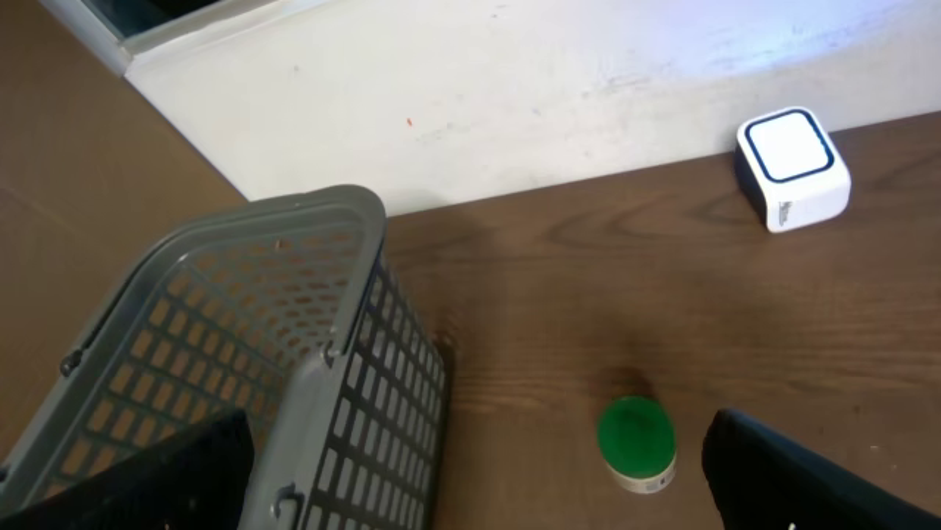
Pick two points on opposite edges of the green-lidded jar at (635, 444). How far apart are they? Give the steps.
Physical size ≈ 6.4 cm
Edge pixels: (599, 444), (675, 444)
Size in the image = 675 − 599 = 76 px
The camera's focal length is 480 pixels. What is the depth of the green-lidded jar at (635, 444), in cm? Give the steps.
Depth = focal length × physical size ÷ size in the image = 480 × 6.4 ÷ 76 = 40.4 cm
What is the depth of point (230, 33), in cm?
59.7
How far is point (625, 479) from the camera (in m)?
0.411
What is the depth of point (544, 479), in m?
0.492
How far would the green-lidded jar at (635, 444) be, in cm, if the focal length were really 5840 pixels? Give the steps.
Depth = focal length × physical size ÷ size in the image = 5840 × 6.4 ÷ 76 = 491.8 cm
